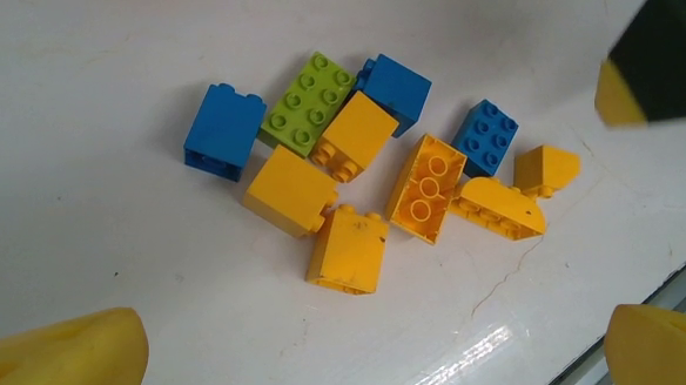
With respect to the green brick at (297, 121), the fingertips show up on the right side of the frame.
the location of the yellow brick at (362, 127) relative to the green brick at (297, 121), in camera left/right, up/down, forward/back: 37 millimeters right, 3 millimeters down and 1 millimeter back
